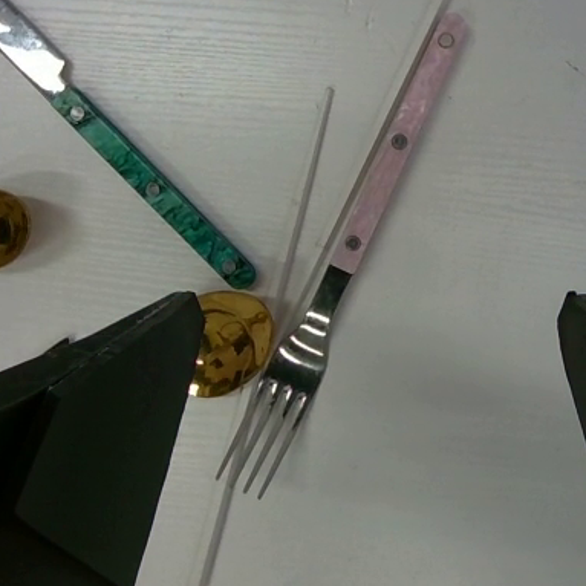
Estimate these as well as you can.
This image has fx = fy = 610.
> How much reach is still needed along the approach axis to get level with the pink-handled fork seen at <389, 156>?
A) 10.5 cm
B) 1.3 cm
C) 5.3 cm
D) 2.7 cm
A
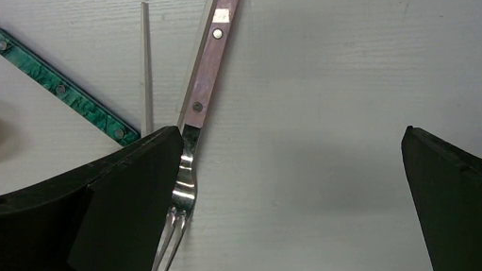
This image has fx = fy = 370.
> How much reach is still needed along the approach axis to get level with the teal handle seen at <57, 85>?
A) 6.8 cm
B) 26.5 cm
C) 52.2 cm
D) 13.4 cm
A
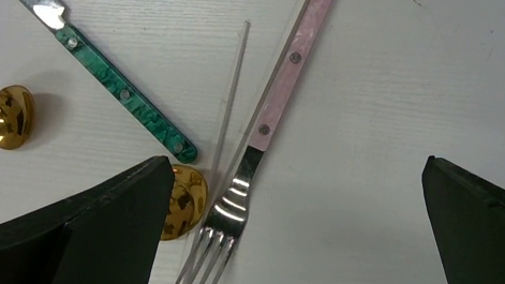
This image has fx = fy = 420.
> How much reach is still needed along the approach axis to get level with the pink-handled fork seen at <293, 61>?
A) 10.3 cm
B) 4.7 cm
A
